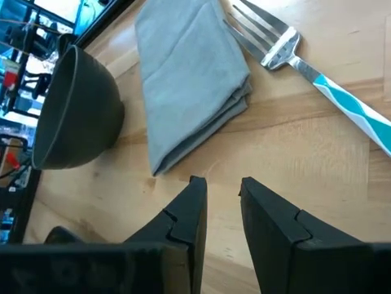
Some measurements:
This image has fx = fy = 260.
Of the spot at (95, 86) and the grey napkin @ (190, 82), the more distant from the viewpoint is the spot at (95, 86).
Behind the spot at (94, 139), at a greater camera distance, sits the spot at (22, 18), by 337.3 cm.
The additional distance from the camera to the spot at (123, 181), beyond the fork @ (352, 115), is 17.5 cm.
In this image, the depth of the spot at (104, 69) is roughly 30.8 cm.
